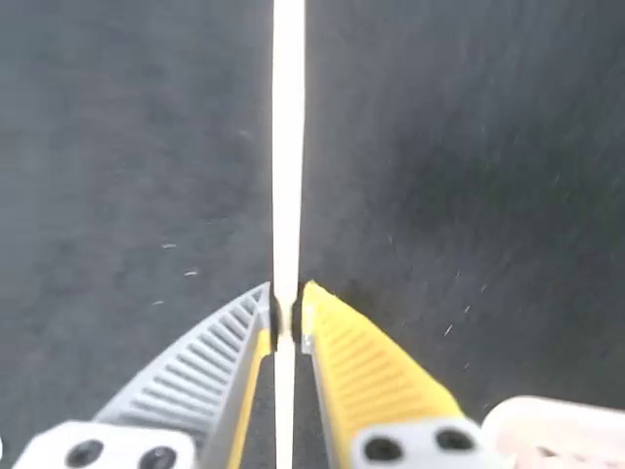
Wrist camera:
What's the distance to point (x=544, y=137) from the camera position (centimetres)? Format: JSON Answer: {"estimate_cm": 18.1}
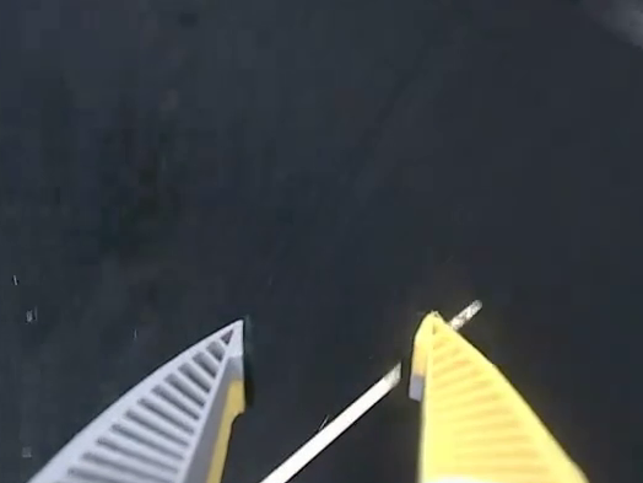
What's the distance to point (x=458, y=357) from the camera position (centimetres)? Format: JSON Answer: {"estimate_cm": 11.7}
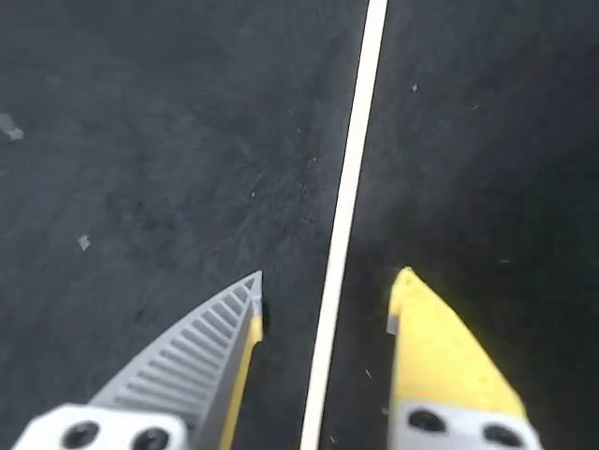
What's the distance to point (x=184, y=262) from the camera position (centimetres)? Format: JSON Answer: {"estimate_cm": 15.2}
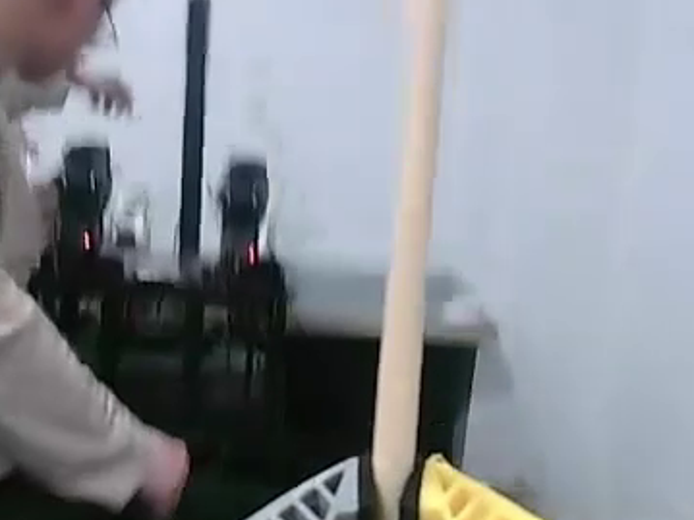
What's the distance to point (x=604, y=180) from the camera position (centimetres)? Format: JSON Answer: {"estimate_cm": 197.4}
